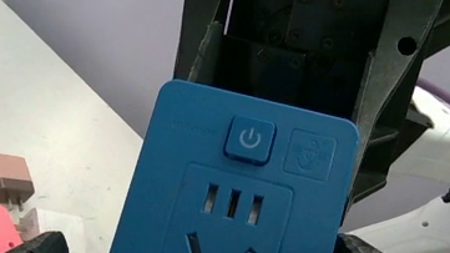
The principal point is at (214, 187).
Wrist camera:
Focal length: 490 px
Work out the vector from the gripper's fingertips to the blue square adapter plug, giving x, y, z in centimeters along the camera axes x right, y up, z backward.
(1.3, 1.8, 1.5)
